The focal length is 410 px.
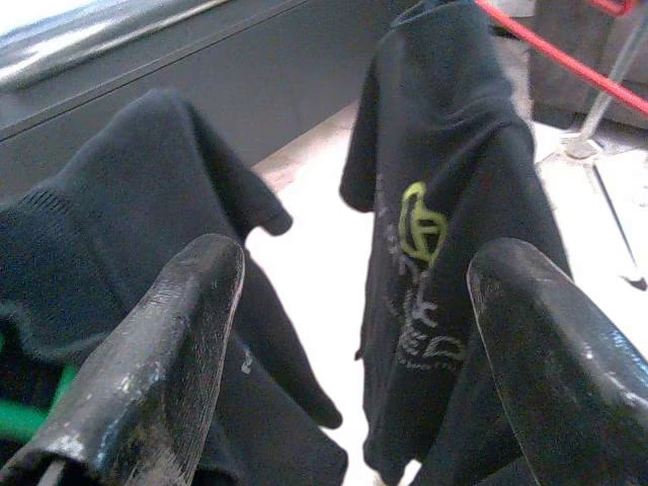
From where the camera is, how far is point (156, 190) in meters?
0.180

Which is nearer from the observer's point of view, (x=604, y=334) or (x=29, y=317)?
(x=604, y=334)

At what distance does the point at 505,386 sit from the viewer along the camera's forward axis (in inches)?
3.25

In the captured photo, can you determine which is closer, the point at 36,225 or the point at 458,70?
the point at 36,225

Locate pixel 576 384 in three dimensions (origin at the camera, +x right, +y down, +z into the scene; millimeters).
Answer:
(38, 21, 60)

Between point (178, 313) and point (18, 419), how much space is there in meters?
0.093

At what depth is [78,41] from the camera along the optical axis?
2.496ft

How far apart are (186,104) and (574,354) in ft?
0.648

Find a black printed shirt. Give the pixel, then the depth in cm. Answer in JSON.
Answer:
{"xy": [435, 233], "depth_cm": 24.4}

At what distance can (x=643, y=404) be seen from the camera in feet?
0.175

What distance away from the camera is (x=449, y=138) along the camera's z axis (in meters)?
0.202

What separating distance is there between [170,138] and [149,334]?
0.469ft

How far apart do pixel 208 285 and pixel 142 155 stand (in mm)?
121

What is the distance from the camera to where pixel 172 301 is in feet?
0.221

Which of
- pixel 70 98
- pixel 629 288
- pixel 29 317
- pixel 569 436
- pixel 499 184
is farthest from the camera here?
pixel 629 288

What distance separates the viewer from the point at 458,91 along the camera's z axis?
20.1 cm

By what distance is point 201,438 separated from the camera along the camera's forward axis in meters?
0.066

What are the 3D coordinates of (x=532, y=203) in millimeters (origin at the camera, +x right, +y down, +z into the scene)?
(88, -18, 169)
